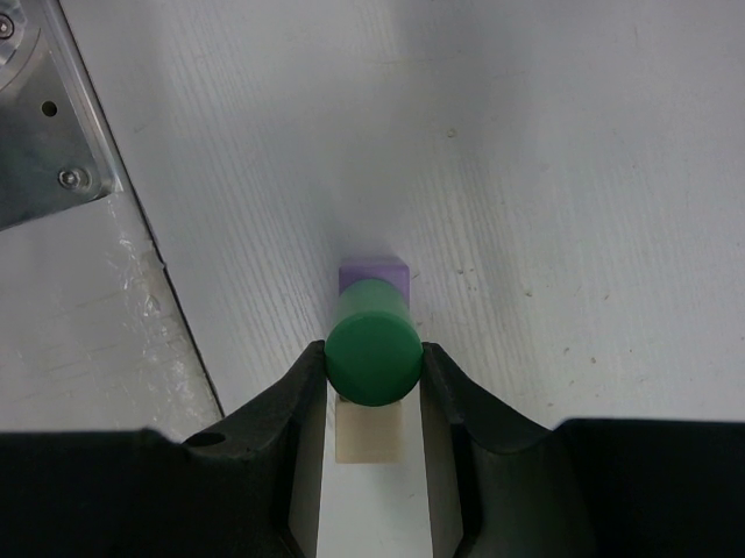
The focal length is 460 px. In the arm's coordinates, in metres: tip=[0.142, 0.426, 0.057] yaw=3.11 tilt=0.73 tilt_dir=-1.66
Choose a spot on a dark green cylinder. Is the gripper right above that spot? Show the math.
Dark green cylinder: at (373, 349)
Going straight down, the gripper lands at: (377, 341)
Gap right in the picture: about -0.002 m
Gap up in the picture: about 0.003 m
Picture right, in the arm's axes = (cos(yaw), sin(yaw)) = (cos(3.11), sin(3.11)) = (-1.000, 0.032)
Picture up, in the arm's axes = (-sin(yaw), cos(yaw)) = (-0.032, -1.000)
Move = gap right * picture right + gap up * picture up = -0.002 * (-1.000, 0.032) + 0.003 * (-0.032, -1.000) = (0.002, -0.003) m
Target = tip + move = (0.142, 0.426) + (0.002, -0.003) = (0.144, 0.423) m
Length of the move = sqrt(0.002^2 + (-0.003)^2) = 0.004 m
Lined up (within 0.02 m)? 0.004 < 0.02, so yes
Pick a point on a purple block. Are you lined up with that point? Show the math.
Purple block: at (374, 272)
Going straight down, the gripper lands at: (377, 341)
Gap right in the picture: about 0.000 m
Gap up in the picture: about 0.017 m
Picture right, in the arm's axes = (cos(yaw), sin(yaw)) = (cos(3.11), sin(3.11)) = (-1.000, 0.032)
Picture up, in the arm's axes = (-sin(yaw), cos(yaw)) = (-0.032, -1.000)
Move = gap right * picture right + gap up * picture up = 0.000 * (-1.000, 0.032) + 0.017 * (-0.032, -1.000) = (-0.001, -0.017) m
Target = tip + move = (0.142, 0.426) + (-0.001, -0.017) = (0.141, 0.409) m
Length of the move = sqrt((-0.001)^2 + (-0.017)^2) = 0.017 m
Lined up (within 0.02 m)? 0.017 < 0.02, so yes
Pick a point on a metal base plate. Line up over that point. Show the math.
Metal base plate: at (41, 128)
Going straight down, the gripper lands at: (377, 341)
Gap right in the picture: about -0.137 m
Gap up in the picture: about 0.077 m
Picture right, in the arm's axes = (cos(yaw), sin(yaw)) = (cos(3.11), sin(3.11)) = (-1.000, 0.032)
Picture up, in the arm's axes = (-sin(yaw), cos(yaw)) = (-0.032, -1.000)
Move = gap right * picture right + gap up * picture up = -0.137 * (-1.000, 0.032) + 0.077 * (-0.032, -1.000) = (0.135, -0.081) m
Target = tip + move = (0.142, 0.426) + (0.135, -0.081) = (0.277, 0.345) m
Length of the move = sqrt(0.135^2 + (-0.081)^2) = 0.157 m
Lined up before moving (within 0.02 m)? 0.157 >= 0.02, so no
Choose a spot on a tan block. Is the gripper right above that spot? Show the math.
Tan block: at (373, 433)
Going straight down, the gripper lands at: (377, 341)
Gap right in the picture: about 0.000 m
Gap up in the picture: about -0.055 m
Picture right, in the arm's axes = (cos(yaw), sin(yaw)) = (cos(3.11), sin(3.11)) = (-1.000, 0.032)
Picture up, in the arm's axes = (-sin(yaw), cos(yaw)) = (-0.032, -1.000)
Move = gap right * picture right + gap up * picture up = 0.000 * (-1.000, 0.032) + (-0.055) * (-0.032, -1.000) = (0.002, 0.055) m
Target = tip + move = (0.142, 0.426) + (0.002, 0.055) = (0.144, 0.481) m
Length of the move = sqrt(0.002^2 + 0.055^2) = 0.055 m
Lined up (within 0.02 m)? 0.055 >= 0.02, so no
